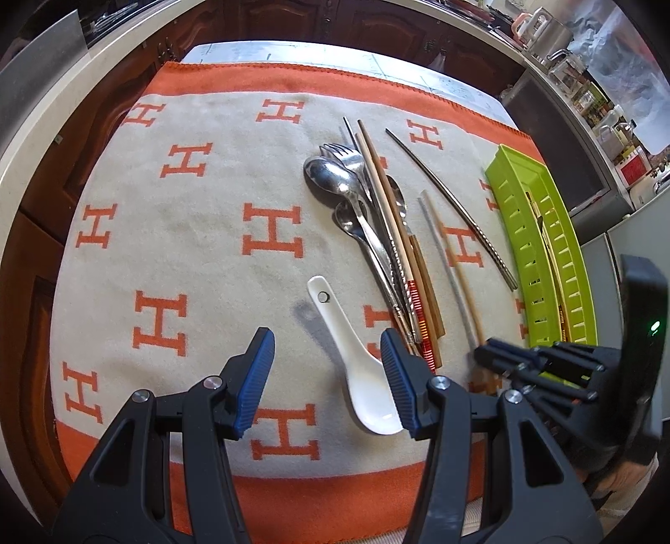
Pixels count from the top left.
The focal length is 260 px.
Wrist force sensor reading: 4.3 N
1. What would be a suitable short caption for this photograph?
Robot grippers above utensils on a patterned cloth
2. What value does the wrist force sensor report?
The wrist force sensor reports 4.3 N.
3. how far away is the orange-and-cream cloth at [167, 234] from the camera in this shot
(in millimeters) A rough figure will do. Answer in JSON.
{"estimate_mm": 169}
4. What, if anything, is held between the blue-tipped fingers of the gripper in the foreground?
Nothing
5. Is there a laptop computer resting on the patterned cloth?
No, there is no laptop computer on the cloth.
